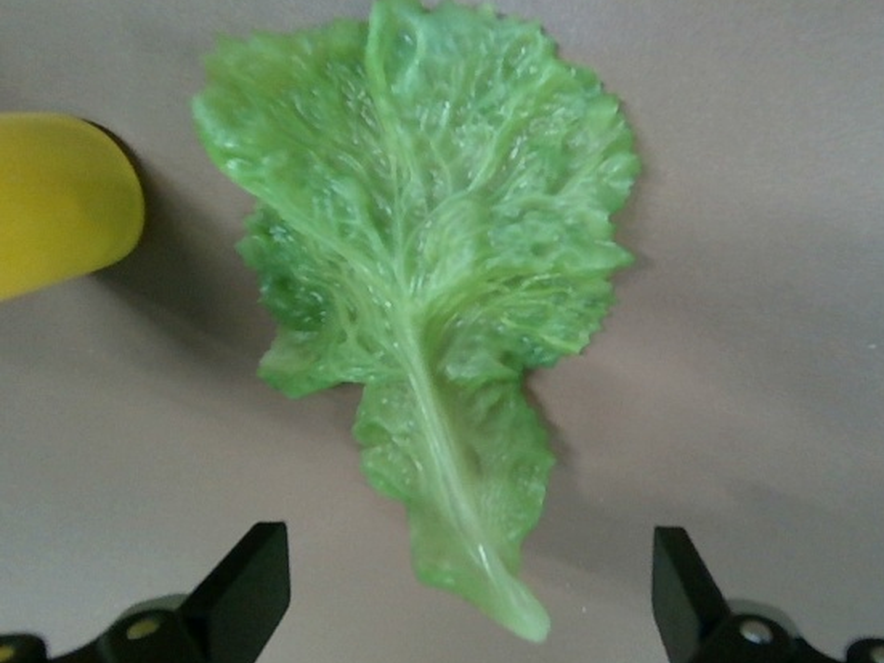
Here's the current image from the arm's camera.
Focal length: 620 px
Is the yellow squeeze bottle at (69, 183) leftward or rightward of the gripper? left
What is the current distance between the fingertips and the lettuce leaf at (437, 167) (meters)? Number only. 0.10
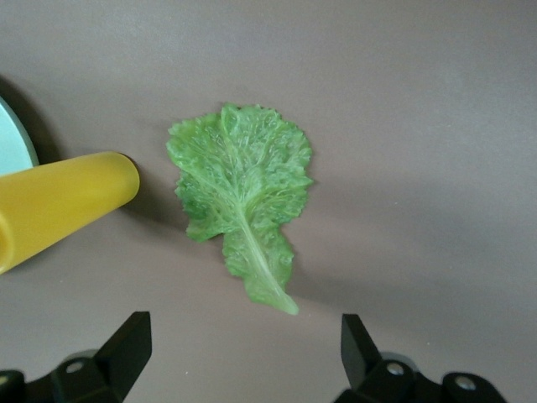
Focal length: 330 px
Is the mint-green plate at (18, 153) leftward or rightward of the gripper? left
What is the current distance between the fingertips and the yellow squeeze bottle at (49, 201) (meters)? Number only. 0.13
